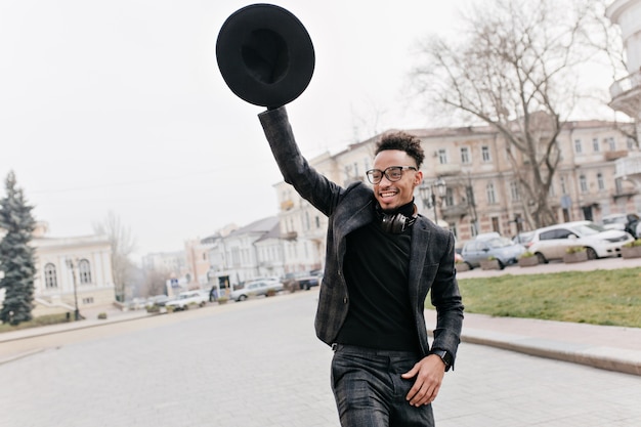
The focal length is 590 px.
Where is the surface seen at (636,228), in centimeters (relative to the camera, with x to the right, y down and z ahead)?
(1349, 66, 2514)

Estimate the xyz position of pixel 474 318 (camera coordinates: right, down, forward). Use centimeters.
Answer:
(330, 226, 1260)

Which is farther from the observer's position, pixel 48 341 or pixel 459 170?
pixel 459 170

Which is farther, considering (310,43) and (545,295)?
(545,295)

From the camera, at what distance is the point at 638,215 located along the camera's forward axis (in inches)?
1405

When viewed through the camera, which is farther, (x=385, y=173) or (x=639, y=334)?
(x=639, y=334)

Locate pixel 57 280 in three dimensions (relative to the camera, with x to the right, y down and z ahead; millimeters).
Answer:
(-28879, 7318, 64750)

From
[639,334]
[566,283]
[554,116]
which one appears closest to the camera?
[639,334]

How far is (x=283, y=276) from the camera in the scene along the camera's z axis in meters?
57.3

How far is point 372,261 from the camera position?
2.59 meters

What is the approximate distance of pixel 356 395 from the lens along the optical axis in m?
2.40

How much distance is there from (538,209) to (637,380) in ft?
108

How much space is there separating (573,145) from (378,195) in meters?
60.9

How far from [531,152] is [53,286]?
172 ft

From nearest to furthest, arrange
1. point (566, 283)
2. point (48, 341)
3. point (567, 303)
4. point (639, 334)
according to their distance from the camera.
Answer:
point (639, 334), point (567, 303), point (566, 283), point (48, 341)

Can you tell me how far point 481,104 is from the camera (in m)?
37.0

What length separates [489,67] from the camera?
1372 inches

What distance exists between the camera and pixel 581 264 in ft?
66.8

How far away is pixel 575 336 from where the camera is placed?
870 centimetres

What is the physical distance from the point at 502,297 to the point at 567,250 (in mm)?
7932

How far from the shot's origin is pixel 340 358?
8.36ft

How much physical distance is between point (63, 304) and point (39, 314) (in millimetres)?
2501

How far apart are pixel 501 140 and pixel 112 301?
43.2 meters
